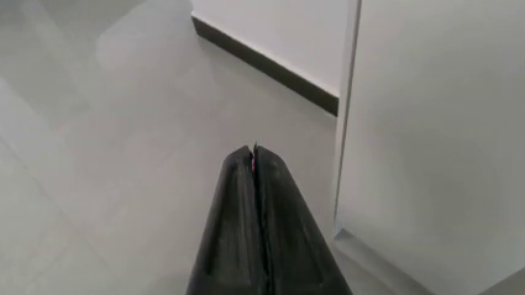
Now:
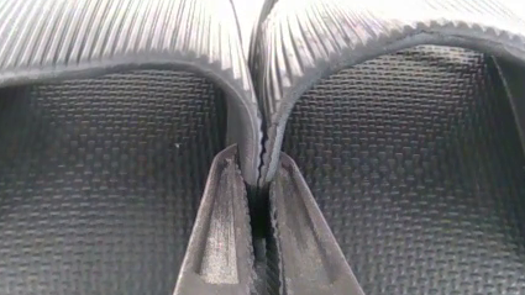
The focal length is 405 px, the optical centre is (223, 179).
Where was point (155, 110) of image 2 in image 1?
out of view
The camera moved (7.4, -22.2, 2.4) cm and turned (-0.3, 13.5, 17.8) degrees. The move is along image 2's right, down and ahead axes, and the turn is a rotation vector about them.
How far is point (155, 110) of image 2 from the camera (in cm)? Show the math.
Match in image 1: out of view, so can't triangulate
Depth by eye ≈ 18.7 cm
